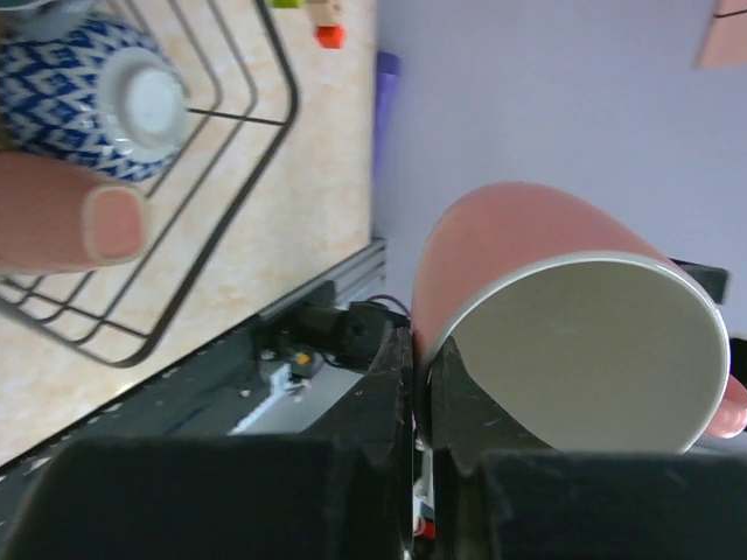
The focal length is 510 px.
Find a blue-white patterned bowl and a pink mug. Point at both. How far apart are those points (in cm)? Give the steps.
Blue-white patterned bowl: pixel (89, 90), depth: about 28.4 cm
Pink mug: pixel (27, 215), depth: about 24.2 cm
Difference in the image plane: about 7.7 cm
Depth difference = 28.4 - 24.2 = 4.2 cm
Total distance = sqrt(difference in the image plane^2 + depth difference^2) = sqrt(7.7^2 + 4.2^2) = 8.8 cm
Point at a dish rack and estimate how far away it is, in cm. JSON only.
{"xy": [51, 302], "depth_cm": 34.8}
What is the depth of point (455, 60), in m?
0.809
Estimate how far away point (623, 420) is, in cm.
15.6
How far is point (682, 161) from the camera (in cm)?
76.3
